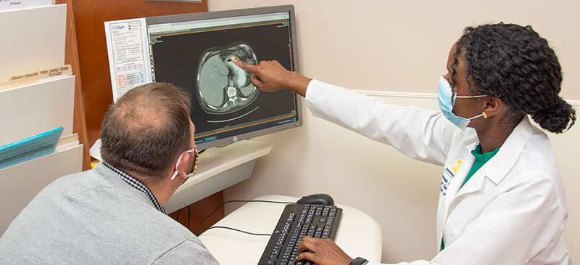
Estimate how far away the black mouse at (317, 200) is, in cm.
160.4
